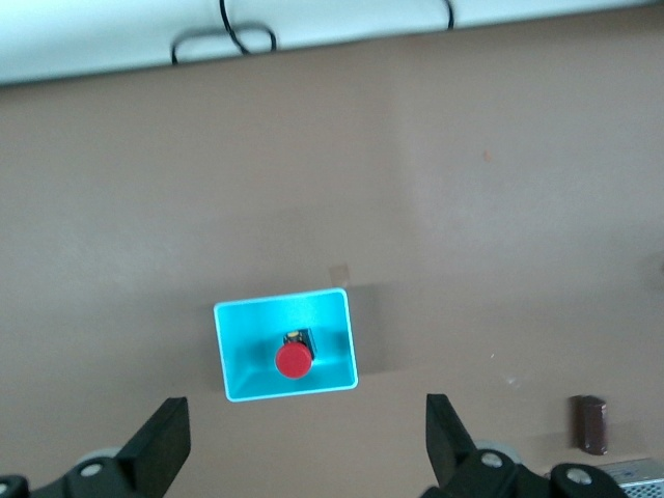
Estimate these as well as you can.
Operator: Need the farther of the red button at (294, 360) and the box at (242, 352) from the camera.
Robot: the box
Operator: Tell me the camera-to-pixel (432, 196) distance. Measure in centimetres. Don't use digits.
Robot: forty-nine centimetres
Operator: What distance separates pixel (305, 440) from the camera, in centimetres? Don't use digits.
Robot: fifty-one centimetres
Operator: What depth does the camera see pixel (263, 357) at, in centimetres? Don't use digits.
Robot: fifty centimetres
